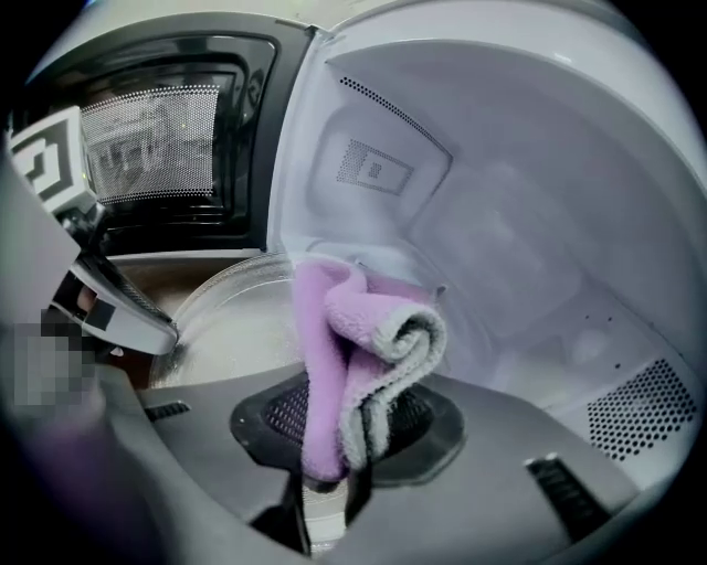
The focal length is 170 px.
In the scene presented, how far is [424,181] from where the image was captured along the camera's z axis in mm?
255

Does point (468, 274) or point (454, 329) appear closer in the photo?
point (454, 329)

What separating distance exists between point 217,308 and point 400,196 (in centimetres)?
30.7

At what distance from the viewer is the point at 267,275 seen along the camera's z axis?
147 mm

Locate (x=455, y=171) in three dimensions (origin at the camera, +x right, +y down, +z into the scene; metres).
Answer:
(0.176, -0.188, 0.232)

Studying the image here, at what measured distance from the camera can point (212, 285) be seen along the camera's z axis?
131mm

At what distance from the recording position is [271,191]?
0.495 feet

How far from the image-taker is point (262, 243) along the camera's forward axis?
0.639 feet

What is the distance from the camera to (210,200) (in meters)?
0.138

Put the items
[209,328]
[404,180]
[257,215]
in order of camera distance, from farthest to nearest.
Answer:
[404,180] > [257,215] > [209,328]

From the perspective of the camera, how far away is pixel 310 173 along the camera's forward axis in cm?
15.2

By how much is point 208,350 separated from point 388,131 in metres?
0.291

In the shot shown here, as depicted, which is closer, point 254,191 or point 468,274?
point 254,191

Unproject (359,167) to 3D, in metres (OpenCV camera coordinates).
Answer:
(0.008, -0.150, 0.196)

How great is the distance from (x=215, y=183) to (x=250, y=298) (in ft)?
0.409

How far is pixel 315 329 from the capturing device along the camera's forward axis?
8.8cm

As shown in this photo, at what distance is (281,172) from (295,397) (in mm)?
179
